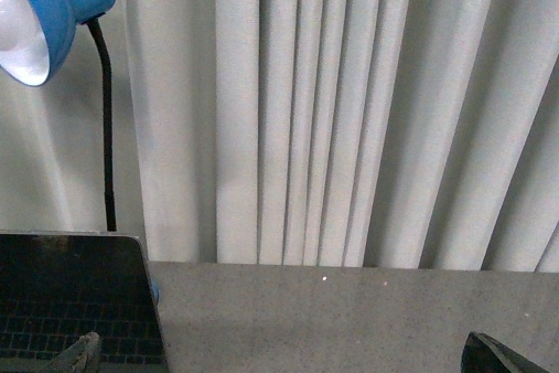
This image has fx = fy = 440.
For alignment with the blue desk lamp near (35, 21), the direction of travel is left.
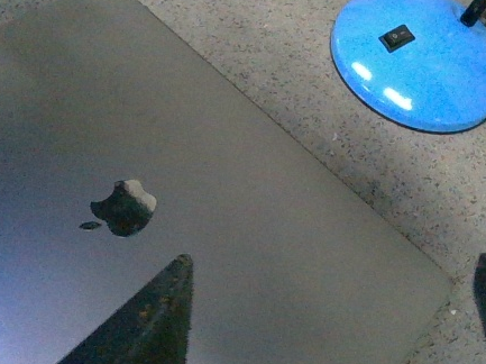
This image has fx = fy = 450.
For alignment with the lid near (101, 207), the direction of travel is left.
